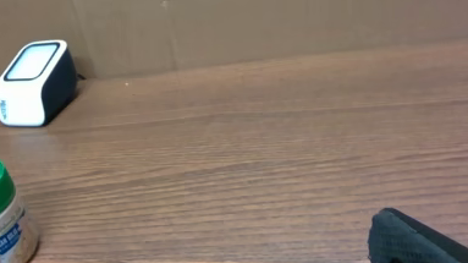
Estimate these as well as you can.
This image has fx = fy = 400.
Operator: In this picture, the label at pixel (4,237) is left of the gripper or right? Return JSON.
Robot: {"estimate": "left"}
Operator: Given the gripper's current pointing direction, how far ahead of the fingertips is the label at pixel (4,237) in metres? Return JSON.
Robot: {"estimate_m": 0.164}
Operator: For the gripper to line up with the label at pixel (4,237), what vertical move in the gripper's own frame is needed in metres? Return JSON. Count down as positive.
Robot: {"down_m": 0.175}
